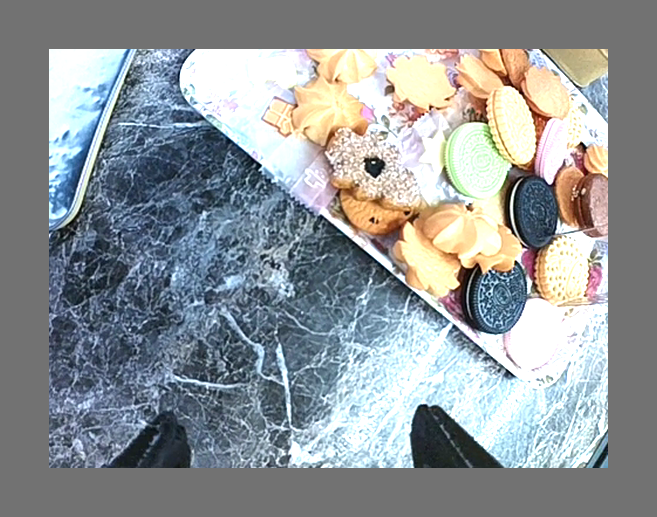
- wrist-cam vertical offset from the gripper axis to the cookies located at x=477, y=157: Up by 34mm
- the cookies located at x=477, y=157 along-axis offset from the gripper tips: 142mm
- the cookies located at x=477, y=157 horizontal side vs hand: Right
